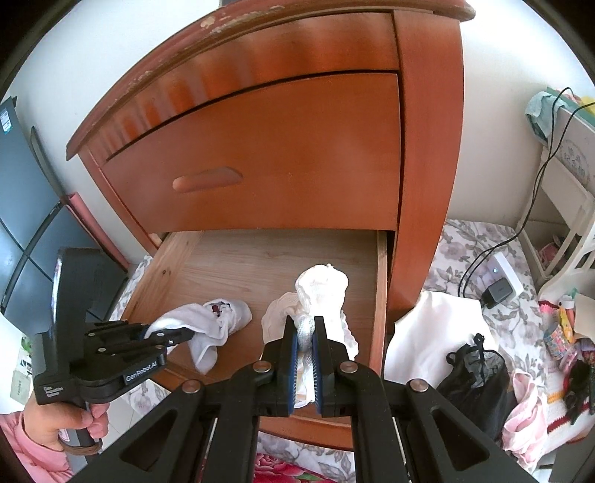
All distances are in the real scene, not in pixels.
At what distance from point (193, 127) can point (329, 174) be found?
0.132 metres

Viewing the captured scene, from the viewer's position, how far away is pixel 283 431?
12.8cm

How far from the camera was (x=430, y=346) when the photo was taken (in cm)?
27.7

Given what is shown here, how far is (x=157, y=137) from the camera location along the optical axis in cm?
17.6

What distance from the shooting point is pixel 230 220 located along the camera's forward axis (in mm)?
259

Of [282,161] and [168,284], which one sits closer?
[282,161]

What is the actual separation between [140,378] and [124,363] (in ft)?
0.053

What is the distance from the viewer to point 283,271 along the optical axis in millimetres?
345

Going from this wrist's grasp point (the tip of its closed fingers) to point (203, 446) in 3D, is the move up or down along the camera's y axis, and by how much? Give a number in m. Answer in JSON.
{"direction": "down", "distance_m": 0.022}

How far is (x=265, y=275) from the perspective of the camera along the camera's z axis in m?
0.348

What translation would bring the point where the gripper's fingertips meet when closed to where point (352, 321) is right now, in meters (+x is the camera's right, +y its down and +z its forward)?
(0.062, 0.039, 0.145)

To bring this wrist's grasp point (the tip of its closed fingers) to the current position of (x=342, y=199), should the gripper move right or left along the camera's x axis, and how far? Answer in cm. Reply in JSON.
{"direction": "right", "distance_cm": 3.6}

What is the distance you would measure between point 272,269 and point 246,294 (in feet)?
0.182

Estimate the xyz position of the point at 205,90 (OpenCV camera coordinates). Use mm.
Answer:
(-78, -139, 135)

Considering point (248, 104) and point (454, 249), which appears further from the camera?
point (454, 249)

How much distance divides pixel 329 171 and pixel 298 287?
107 millimetres

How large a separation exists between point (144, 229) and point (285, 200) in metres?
0.273

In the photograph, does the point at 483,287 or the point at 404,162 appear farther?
the point at 483,287

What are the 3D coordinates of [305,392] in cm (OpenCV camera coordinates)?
(0.2, 7.6, 11.7)

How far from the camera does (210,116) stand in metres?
0.156

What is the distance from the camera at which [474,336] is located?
25.9cm

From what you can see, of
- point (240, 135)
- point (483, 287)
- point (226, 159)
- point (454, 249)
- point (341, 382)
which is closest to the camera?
point (341, 382)

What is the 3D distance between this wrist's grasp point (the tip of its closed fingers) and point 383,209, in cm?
13.1

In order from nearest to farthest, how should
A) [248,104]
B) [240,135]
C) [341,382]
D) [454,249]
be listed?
1. [341,382]
2. [248,104]
3. [240,135]
4. [454,249]

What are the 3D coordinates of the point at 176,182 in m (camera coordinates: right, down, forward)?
(-0.145, -0.092, 0.225)

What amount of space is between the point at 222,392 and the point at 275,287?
263mm

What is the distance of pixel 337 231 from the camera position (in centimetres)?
37.0
